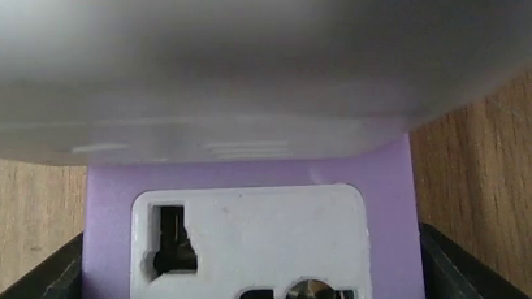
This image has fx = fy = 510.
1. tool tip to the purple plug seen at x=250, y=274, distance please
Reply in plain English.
The purple plug seen at x=250, y=274 is located 2.5 cm from the end effector's fingertips.
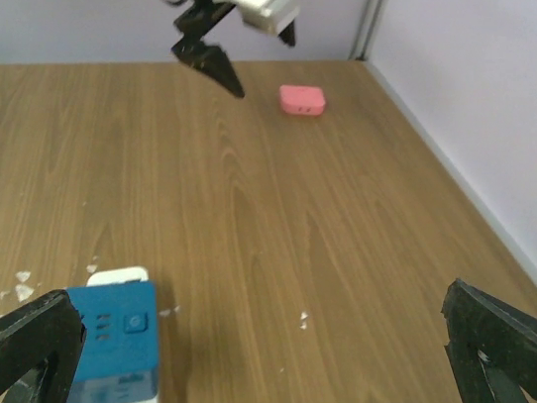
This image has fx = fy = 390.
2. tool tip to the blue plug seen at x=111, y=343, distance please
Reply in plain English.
The blue plug seen at x=111, y=343 is located 17.5 cm from the end effector's fingertips.
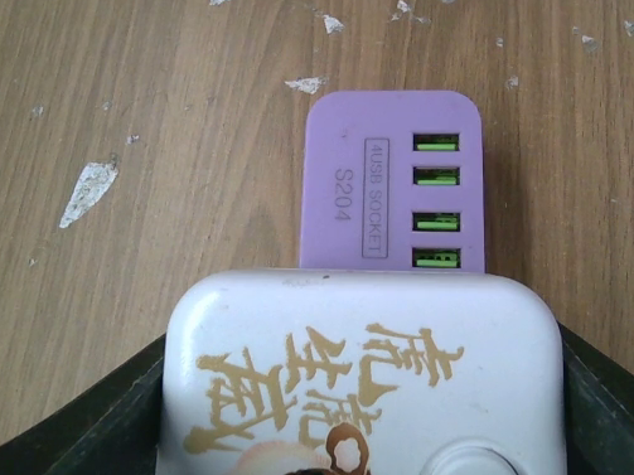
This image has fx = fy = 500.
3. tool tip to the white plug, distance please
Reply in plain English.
The white plug is located 3.0 cm from the end effector's fingertips.
